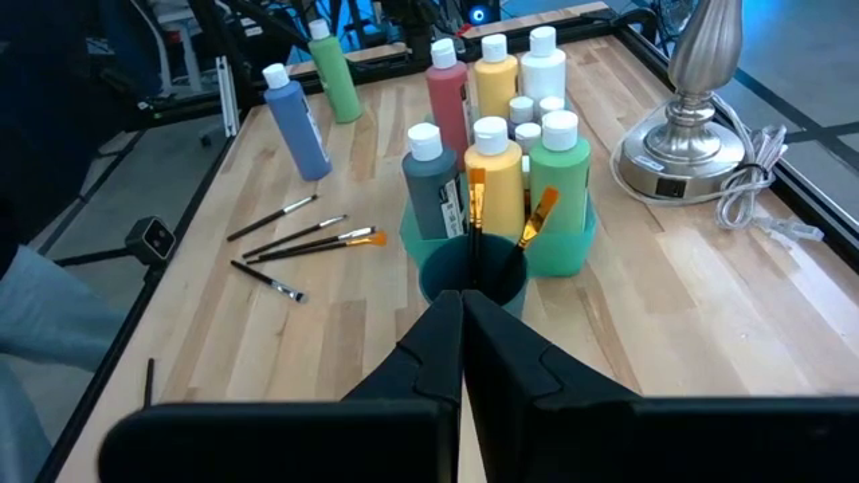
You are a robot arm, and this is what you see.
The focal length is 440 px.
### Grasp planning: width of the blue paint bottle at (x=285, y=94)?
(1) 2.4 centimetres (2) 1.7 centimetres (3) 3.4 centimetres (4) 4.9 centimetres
4

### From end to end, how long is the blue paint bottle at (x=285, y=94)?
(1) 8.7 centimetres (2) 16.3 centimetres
2

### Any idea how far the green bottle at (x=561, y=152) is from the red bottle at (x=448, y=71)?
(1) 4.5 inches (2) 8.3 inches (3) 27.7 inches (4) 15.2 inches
2

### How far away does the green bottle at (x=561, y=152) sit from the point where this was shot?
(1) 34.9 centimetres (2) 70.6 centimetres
1

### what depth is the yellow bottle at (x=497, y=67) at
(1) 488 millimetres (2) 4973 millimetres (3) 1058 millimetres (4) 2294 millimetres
1

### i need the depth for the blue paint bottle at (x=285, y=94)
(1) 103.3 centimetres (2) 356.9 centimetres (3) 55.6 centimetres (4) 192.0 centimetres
3

